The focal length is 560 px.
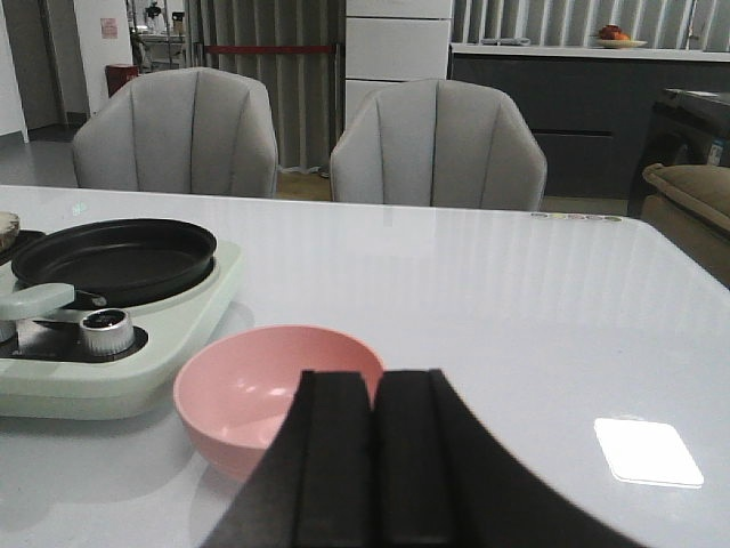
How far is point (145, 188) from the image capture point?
1.397 metres

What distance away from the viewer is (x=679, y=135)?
188.0 cm

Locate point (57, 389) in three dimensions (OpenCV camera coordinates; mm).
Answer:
(-190, 81, 355)

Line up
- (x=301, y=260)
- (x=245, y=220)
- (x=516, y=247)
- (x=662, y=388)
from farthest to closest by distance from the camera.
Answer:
(x=245, y=220), (x=516, y=247), (x=301, y=260), (x=662, y=388)

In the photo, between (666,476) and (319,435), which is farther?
(666,476)

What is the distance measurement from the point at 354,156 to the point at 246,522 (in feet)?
4.008

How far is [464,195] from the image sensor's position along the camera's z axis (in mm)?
1321

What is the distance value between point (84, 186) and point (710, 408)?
1302 millimetres

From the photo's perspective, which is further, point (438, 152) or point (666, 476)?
point (438, 152)

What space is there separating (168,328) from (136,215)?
1.564ft

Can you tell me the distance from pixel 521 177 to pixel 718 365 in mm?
780

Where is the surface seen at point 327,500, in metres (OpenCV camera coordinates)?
(-0.005, 0.034, 0.079)

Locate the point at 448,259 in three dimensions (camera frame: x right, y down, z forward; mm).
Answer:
(110, -2, 709)

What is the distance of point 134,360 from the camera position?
37.1 centimetres

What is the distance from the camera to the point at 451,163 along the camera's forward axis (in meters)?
1.323

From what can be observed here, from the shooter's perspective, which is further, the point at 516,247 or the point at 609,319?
the point at 516,247

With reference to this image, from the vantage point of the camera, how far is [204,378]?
37.3cm

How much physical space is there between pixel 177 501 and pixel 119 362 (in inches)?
3.76

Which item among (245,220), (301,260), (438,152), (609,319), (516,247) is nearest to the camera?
(609,319)

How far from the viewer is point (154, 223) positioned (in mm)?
569

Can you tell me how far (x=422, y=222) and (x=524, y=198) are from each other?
1.562 feet

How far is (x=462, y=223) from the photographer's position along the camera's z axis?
842mm

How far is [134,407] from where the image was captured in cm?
37.1
